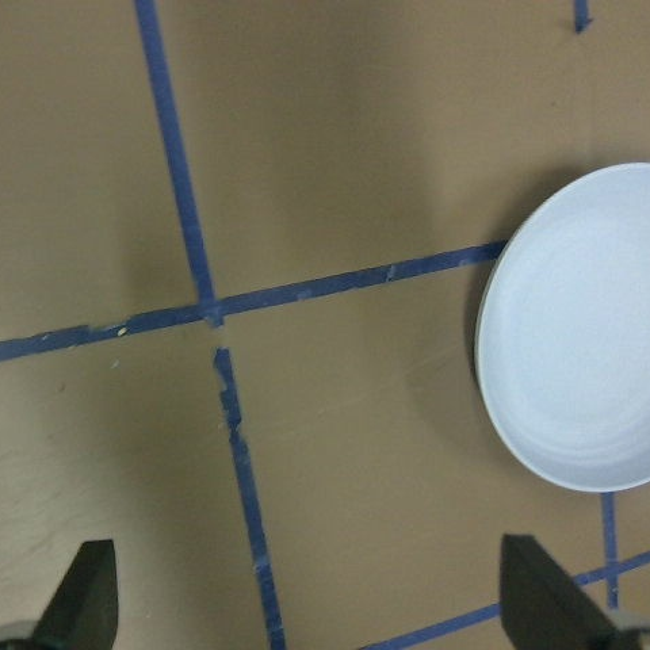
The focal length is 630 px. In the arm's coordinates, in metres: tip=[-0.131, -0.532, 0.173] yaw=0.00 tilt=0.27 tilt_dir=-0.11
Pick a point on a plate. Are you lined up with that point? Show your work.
Plate: pixel (580, 328)
Spot straight below the gripper: (189, 388)
Gap right in the picture ≈ 0.245 m
Gap up in the picture ≈ 0.020 m
Picture right, in the arm's axes = (cos(yaw), sin(yaw)) = (cos(0.00), sin(0.00)) = (1.000, 0.000)
Picture up, in the arm's axes = (-sin(yaw), cos(yaw)) = (0.000, 1.000)
Move = gap right × picture right + gap up × picture up = 0.245 × (1.000, 0.000) + 0.020 × (0.000, 1.000) = (0.245, 0.020) m
New position = tip + move = (-0.131, -0.532) + (0.245, 0.020) = (0.114, -0.512) m
Length of the move = √(0.245² + 0.020²) = 0.246 m
Lined up (within 0.02 m)? 0.246 ≥ 0.02, so no
